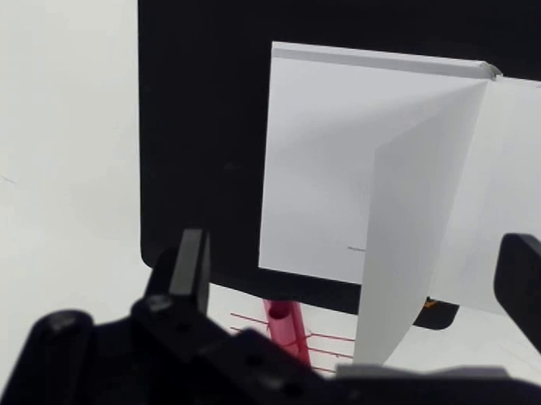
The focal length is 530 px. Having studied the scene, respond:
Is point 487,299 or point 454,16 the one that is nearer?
point 454,16

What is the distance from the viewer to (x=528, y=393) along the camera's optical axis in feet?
0.29

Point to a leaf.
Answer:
[406, 230]

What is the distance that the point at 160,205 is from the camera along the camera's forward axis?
0.59m

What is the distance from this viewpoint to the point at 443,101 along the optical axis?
1.442 ft

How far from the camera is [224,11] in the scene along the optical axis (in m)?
0.46

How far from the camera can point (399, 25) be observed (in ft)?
1.47

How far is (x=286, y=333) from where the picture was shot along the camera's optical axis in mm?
632

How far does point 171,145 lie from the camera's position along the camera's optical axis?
547 millimetres

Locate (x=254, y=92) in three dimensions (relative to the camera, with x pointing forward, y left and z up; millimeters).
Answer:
(501, 16, 105)

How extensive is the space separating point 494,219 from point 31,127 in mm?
485

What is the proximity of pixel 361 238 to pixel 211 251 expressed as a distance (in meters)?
0.18

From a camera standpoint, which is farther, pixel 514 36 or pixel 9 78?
pixel 9 78

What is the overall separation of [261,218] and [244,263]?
0.343ft

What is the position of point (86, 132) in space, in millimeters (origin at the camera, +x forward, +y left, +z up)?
(555, 197, 75)

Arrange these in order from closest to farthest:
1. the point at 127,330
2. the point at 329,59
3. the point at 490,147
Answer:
the point at 127,330
the point at 329,59
the point at 490,147

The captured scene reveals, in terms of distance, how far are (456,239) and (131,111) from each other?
1.135ft

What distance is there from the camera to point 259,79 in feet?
1.62
